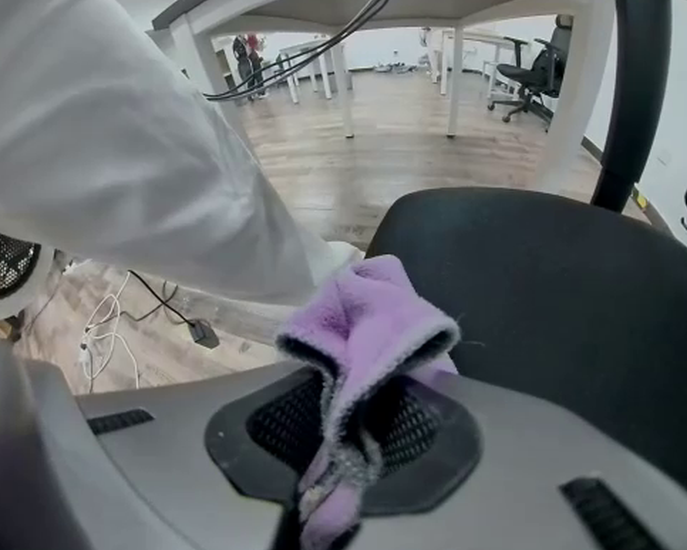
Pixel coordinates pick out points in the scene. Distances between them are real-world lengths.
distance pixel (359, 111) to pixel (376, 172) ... 114.0 cm.
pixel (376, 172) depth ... 102.2 cm.
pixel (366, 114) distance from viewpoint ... 156.7 cm.
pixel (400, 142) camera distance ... 117.6 cm.
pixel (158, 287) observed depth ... 79.7 cm.
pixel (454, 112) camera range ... 102.8 cm.
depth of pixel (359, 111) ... 163.4 cm.
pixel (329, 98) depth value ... 210.3 cm.
